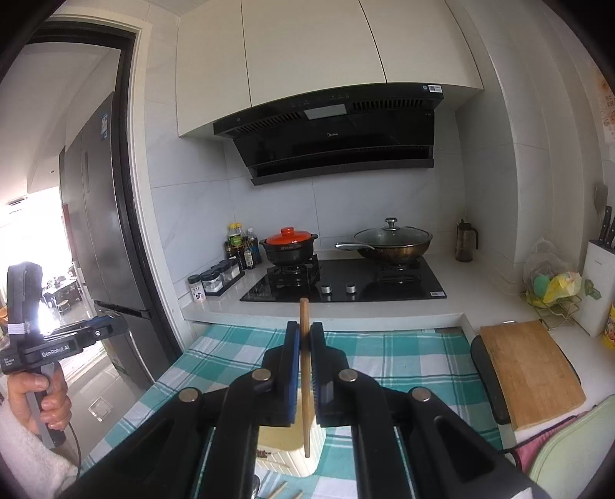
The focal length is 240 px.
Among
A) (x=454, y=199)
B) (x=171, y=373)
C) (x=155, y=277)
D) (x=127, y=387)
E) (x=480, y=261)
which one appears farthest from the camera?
(x=127, y=387)

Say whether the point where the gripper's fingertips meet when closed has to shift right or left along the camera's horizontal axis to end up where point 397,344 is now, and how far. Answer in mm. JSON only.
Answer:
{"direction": "right", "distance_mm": 264}

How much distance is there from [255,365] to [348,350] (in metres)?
0.264

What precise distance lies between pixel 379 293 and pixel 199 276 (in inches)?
27.62

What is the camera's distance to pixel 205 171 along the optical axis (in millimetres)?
1054

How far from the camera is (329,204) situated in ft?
3.829

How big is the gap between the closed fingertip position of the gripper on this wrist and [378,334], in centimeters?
59.9

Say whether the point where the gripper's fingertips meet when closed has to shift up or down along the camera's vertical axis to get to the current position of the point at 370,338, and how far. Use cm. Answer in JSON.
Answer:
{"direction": "down", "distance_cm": 17.8}

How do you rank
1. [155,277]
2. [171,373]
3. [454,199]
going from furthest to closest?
[454,199], [155,277], [171,373]

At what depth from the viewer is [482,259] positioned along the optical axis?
32.12 inches

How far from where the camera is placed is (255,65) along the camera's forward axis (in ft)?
2.156

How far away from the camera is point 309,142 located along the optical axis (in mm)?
927

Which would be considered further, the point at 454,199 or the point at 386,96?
the point at 454,199

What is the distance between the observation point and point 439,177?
960 millimetres

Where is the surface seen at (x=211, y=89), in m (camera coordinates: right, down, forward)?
(-0.381, -0.738, 0.731)

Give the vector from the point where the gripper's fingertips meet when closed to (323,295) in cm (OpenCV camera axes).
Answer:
(7.3, 7.1, 70.6)

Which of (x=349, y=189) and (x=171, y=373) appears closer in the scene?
(x=171, y=373)

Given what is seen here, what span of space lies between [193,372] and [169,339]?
15.62 inches

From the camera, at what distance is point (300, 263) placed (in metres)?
0.983

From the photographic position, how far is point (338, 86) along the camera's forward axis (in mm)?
630

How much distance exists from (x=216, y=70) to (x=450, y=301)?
126.2cm

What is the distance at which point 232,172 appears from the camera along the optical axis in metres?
1.239

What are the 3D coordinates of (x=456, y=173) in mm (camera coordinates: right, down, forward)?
(762, -458, 925)

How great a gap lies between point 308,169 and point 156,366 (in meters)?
1.336

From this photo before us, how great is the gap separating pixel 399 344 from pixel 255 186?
41.73 inches

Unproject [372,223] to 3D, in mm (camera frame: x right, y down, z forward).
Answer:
(349, -209, 1141)

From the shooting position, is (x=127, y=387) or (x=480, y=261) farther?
(x=127, y=387)
